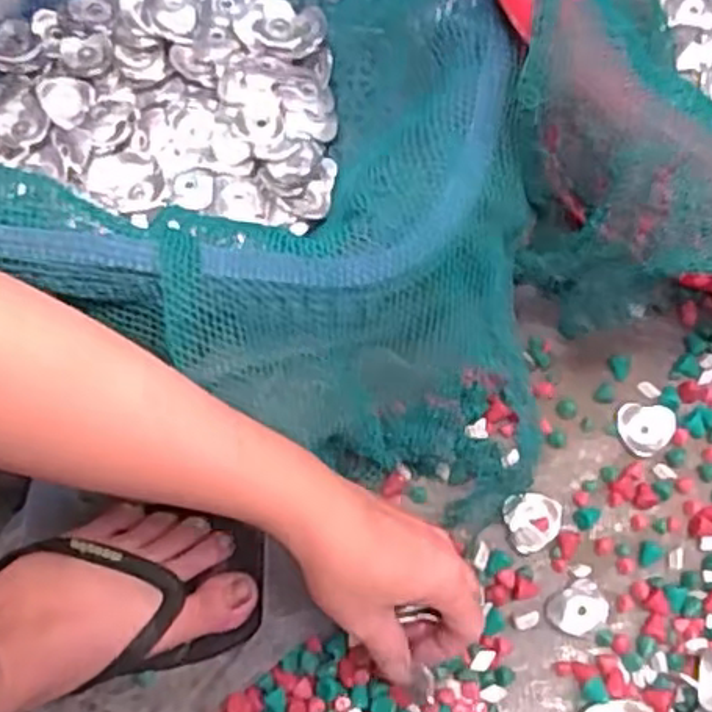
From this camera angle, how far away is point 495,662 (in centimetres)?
51.9

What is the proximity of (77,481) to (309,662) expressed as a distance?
0.193 m

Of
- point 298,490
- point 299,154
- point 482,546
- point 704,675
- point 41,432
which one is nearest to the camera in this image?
point 41,432

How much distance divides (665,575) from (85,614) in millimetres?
342

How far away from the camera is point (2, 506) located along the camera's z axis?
56.8cm

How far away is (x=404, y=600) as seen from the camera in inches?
16.89

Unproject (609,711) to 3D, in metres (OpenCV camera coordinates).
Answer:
(0.145, 0.204, 0.499)

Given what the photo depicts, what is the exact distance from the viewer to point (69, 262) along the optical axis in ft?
1.490

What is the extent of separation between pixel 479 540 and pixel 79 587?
0.233 meters

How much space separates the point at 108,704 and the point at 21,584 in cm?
8.4

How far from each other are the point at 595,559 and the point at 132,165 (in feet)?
1.323

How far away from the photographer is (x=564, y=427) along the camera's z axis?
0.582 metres

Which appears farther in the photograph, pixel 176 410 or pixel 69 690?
pixel 69 690

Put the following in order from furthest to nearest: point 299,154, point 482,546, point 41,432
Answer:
point 299,154 → point 482,546 → point 41,432

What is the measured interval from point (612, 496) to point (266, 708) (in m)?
0.246

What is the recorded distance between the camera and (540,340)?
0.594 metres

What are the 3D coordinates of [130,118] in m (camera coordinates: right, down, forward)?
(-0.154, -0.163, 0.644)

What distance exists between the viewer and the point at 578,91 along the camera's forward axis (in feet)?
1.417

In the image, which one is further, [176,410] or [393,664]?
[393,664]

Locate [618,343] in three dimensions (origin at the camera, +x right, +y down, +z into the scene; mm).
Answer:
(177, -8, 599)

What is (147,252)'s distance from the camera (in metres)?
0.450

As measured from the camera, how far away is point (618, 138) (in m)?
0.425

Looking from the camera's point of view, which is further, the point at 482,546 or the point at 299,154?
the point at 299,154
